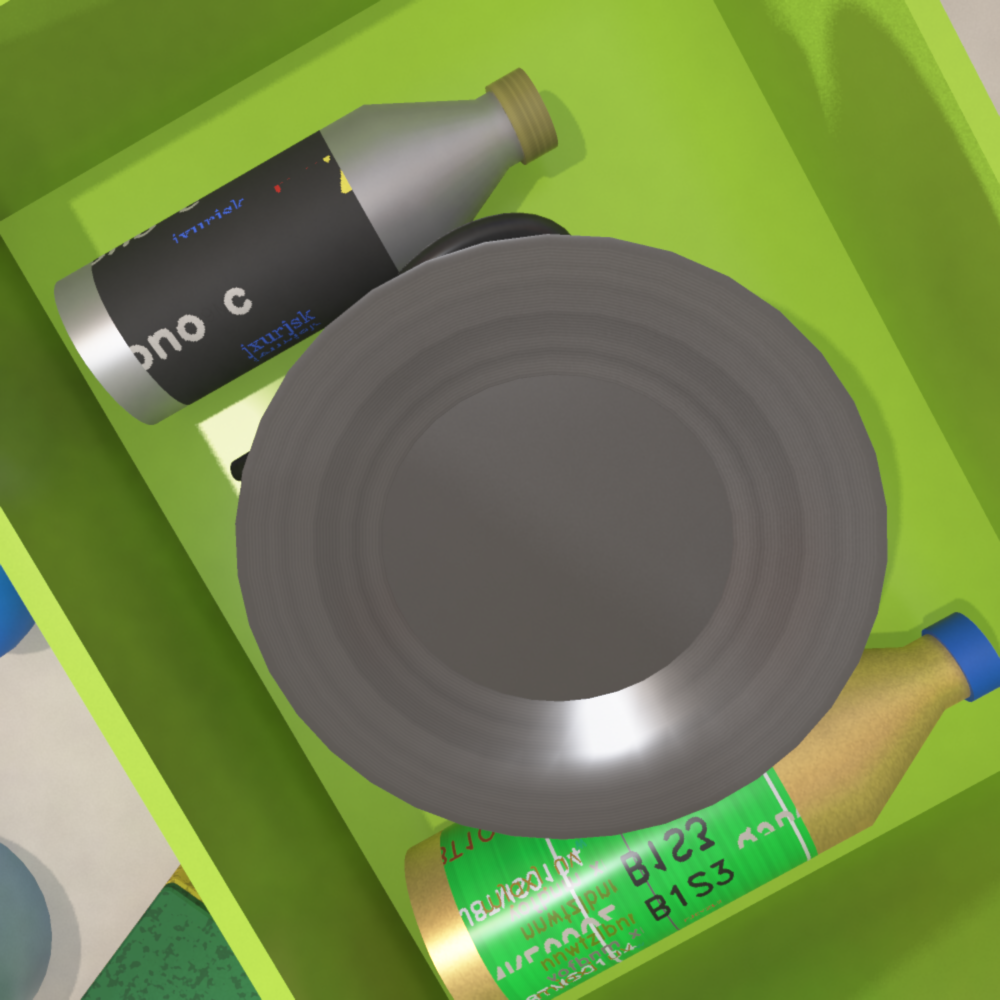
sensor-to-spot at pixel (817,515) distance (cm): 29.6
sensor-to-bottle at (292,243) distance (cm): 33.2
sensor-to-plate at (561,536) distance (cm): 31.3
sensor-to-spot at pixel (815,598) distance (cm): 30.4
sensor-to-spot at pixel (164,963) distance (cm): 38.4
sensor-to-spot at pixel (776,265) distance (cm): 39.1
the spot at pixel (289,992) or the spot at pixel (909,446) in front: spot at pixel (289,992)
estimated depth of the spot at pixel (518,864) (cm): 34.3
